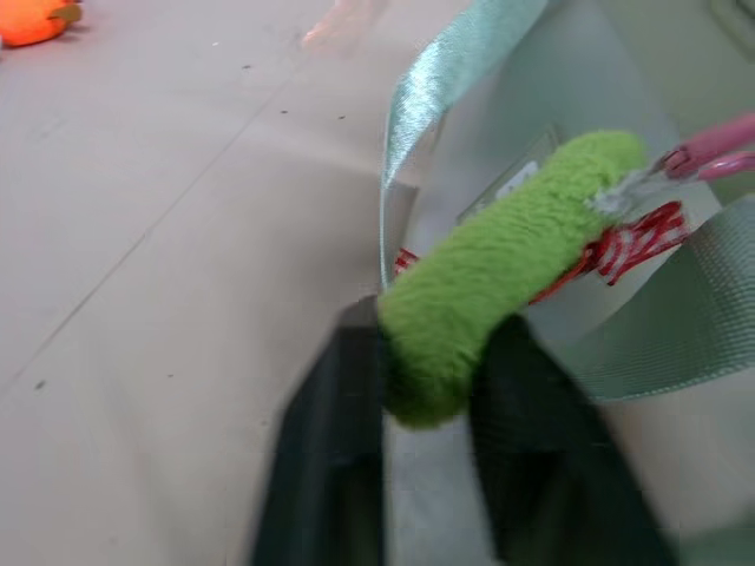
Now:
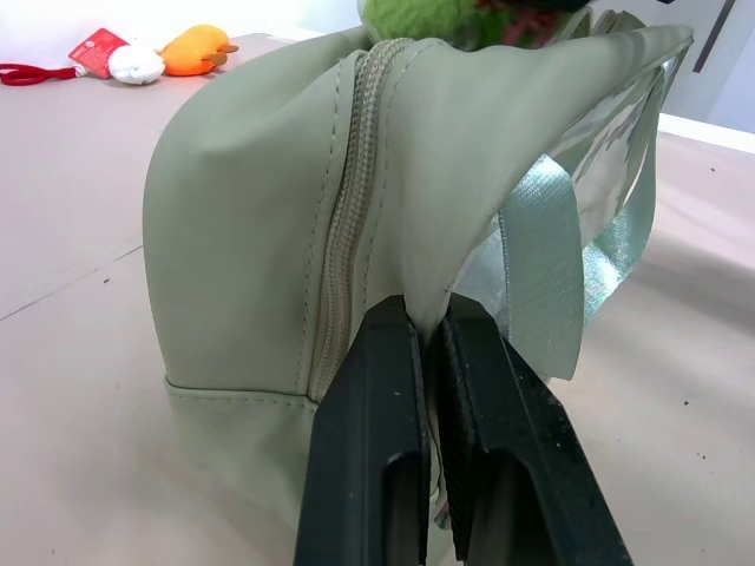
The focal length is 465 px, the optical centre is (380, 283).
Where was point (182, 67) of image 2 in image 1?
[22, 33]
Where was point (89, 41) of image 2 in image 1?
out of view
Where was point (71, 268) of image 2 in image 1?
out of view
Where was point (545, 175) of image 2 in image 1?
out of view
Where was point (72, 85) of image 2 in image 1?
out of view
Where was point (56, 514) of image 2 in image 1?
out of view
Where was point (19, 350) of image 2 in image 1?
out of view
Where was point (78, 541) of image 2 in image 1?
out of view
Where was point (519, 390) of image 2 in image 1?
on the gripper
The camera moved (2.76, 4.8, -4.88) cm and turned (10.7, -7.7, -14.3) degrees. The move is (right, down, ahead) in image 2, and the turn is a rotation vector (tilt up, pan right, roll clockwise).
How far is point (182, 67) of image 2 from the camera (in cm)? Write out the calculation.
Same point in image 1: (22, 33)
Lens distortion: too large to triangulate
Depth ≈ 58.2 cm
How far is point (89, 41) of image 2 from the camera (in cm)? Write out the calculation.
Same point in image 1: out of view, so can't triangulate
Depth ≈ 57.0 cm
